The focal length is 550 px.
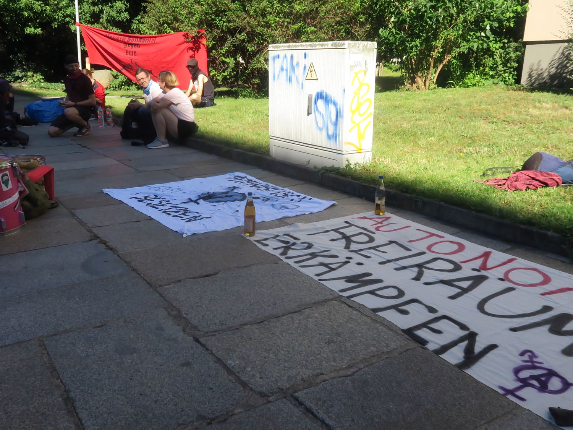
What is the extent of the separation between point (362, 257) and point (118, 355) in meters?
2.37

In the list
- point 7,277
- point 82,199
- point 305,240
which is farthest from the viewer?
point 82,199

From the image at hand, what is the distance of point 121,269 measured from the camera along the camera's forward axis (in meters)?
4.54

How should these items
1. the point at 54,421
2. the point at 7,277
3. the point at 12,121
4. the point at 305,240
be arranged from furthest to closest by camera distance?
1. the point at 12,121
2. the point at 305,240
3. the point at 7,277
4. the point at 54,421

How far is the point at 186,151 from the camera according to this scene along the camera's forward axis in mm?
9951

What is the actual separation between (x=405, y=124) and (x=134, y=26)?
16390 mm

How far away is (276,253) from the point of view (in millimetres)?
4964

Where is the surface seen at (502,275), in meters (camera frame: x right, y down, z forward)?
(1.73, 0.49, 4.45)

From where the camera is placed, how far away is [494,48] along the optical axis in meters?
14.5

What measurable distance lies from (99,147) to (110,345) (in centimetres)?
764

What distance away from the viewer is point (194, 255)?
16.0ft

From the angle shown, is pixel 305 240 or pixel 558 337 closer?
pixel 558 337

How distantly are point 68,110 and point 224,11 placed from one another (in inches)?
246

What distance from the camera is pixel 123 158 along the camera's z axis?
9299 mm

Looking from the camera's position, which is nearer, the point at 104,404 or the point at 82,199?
the point at 104,404

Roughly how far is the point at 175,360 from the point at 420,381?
139cm

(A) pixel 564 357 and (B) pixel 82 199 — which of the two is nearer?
(A) pixel 564 357

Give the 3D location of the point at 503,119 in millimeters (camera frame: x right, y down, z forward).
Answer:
(3891, -1722, 9992)

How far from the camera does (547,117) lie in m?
9.76

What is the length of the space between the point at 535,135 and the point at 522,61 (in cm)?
686

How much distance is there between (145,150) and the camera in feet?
33.1

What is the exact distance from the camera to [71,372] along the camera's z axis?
3053 millimetres

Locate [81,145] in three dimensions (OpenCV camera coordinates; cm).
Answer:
(-392, -133, 1046)
